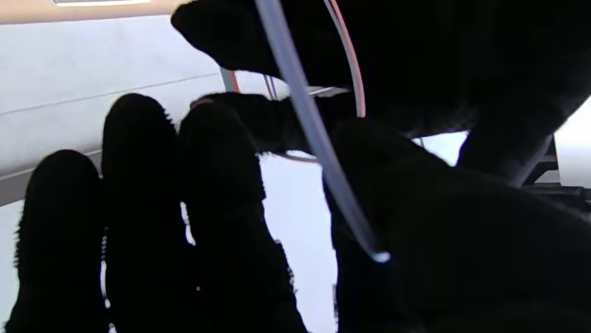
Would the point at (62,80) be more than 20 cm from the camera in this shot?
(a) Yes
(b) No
(a) Yes
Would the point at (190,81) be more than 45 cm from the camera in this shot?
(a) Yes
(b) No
(a) Yes
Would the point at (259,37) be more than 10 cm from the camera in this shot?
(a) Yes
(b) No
(a) Yes
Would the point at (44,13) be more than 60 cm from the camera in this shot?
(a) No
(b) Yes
(a) No
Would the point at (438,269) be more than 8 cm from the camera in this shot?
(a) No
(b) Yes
(a) No
